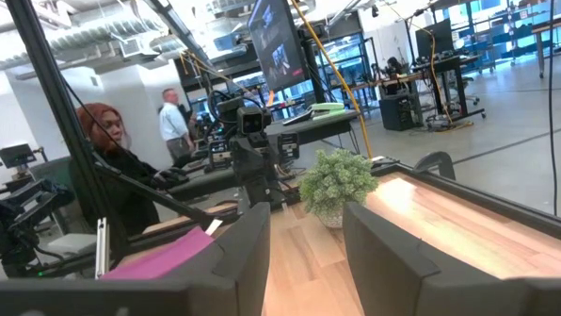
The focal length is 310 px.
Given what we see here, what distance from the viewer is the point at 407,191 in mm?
664

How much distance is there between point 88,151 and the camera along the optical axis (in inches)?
27.33

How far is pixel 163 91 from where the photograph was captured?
4.754 metres

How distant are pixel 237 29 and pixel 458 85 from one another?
3.299 metres

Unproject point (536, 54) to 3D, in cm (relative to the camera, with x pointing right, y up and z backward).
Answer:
(406.7, 164.8, -479.9)

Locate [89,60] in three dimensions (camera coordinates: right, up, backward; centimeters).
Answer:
(-262.7, 133.7, -421.0)

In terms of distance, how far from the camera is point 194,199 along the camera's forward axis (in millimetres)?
1060

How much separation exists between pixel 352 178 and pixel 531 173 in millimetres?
2477

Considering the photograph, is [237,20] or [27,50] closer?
[27,50]

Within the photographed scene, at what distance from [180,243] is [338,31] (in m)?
5.030

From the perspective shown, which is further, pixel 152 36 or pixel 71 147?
pixel 152 36

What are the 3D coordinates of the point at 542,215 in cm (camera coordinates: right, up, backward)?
(36.9, -8.1, -42.3)

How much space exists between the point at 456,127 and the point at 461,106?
294 millimetres

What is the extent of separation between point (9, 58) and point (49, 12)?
74.7 cm

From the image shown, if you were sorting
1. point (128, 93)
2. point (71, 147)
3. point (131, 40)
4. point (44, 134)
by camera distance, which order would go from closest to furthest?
1. point (71, 147)
2. point (44, 134)
3. point (131, 40)
4. point (128, 93)

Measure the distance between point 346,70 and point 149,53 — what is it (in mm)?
3104

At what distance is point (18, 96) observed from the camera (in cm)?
359.0

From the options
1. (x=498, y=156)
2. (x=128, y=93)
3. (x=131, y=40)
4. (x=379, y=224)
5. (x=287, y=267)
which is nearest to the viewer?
(x=379, y=224)

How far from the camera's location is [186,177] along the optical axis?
3.708 ft

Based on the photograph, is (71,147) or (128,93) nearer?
(71,147)

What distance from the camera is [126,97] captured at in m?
4.785

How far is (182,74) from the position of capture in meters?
4.852

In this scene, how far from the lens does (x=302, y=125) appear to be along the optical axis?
104.0 centimetres
